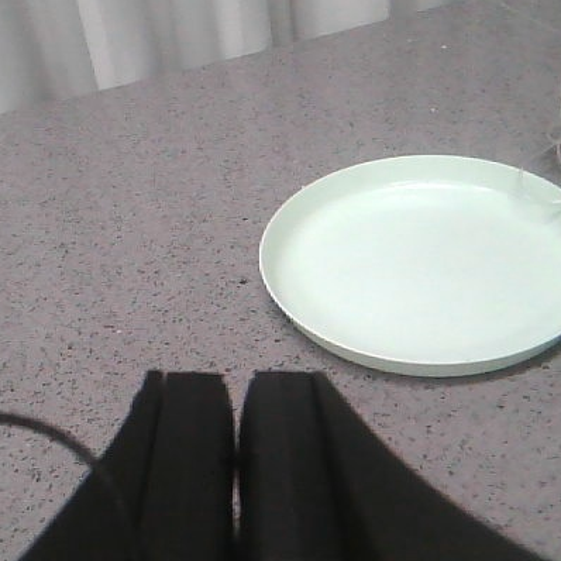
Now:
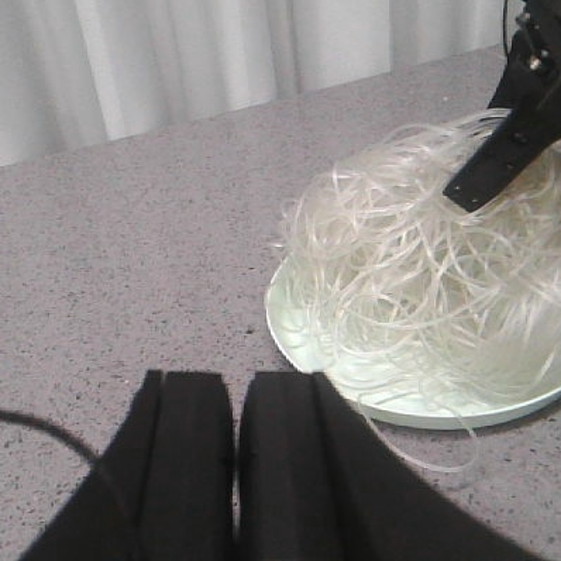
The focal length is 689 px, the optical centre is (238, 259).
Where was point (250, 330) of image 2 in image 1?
[243, 280]
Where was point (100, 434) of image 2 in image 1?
[92, 384]
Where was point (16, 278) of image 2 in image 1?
[5, 229]
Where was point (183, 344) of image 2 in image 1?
[176, 294]
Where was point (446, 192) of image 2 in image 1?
moved
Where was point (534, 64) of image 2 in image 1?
moved
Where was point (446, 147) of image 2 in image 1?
moved
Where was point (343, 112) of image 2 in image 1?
[339, 61]
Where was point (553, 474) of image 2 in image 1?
[545, 420]
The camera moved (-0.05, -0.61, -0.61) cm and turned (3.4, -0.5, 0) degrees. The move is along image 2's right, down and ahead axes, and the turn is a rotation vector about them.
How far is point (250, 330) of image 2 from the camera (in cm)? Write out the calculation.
Match in image 1: (243, 280)
Lens distortion: small
Without the rotation = (243, 280) rotated by (-3.4, 0.5, 0) degrees = (249, 321)
Shift in y = 321 − 330 = -9 px, too small to triangulate
Depth ≈ 42.4 cm
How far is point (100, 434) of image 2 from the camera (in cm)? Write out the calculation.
Match in image 1: (92, 384)
Lens distortion: small
Without the rotation = (92, 384) rotated by (-3.4, 0.5, 0) degrees = (96, 426)
Shift in y = 426 − 434 = -8 px, too small to triangulate
Depth ≈ 37.1 cm
